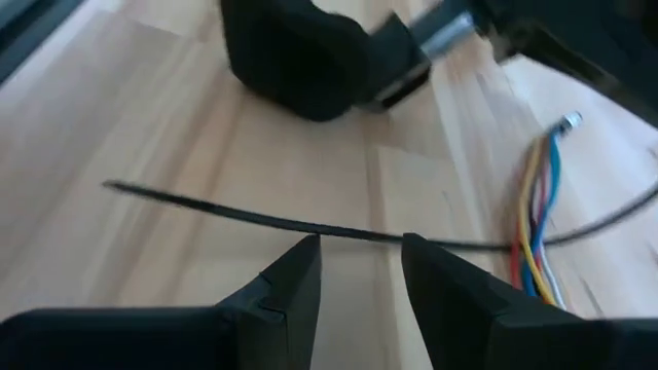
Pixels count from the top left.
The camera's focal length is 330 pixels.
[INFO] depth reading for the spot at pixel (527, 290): 5.1 in
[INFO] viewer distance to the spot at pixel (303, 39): 4.7 in
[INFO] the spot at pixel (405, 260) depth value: 4.0 in
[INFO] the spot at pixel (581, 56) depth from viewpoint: 4.4 in
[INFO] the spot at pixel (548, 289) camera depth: 5.2 in
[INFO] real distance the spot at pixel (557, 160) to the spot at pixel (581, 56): 3.8 in
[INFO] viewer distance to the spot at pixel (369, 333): 3.9 in
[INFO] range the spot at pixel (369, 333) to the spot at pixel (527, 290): 2.8 in
